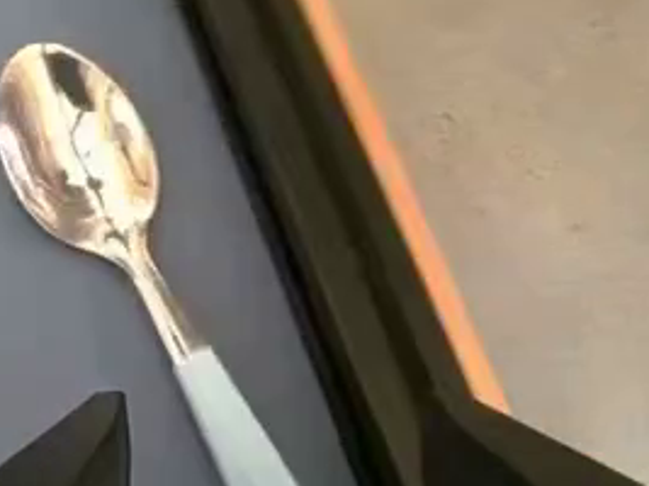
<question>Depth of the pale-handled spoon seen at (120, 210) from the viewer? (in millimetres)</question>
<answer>143 millimetres</answer>
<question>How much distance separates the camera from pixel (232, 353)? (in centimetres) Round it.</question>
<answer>15 centimetres</answer>
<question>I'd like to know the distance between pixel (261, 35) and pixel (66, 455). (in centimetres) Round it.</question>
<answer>11 centimetres</answer>
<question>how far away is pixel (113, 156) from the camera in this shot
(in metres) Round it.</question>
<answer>0.15 metres</answer>
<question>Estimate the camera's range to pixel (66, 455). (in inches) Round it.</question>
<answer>3 inches</answer>
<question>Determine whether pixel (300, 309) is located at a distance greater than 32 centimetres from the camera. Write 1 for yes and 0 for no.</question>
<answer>0</answer>
